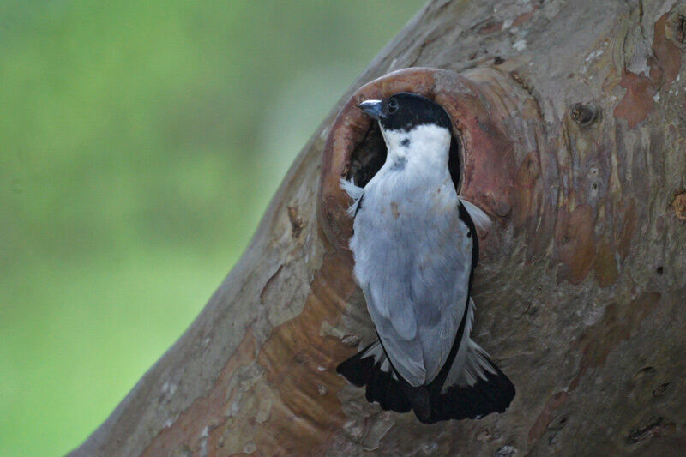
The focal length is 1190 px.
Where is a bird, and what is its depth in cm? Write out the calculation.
Pixel: (418, 272)
Endpoints: (400, 94), (436, 421)
Apparent span = √((436 - 400)² + (421 - 94)²) = 329 px
Actual span ≈ 16.0 cm
Distance = focal length · actual span / apparent span = 1190 · 16.0 / 329 = 57.9 cm
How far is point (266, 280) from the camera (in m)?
0.68
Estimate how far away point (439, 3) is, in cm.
70.3
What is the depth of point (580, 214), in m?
0.62
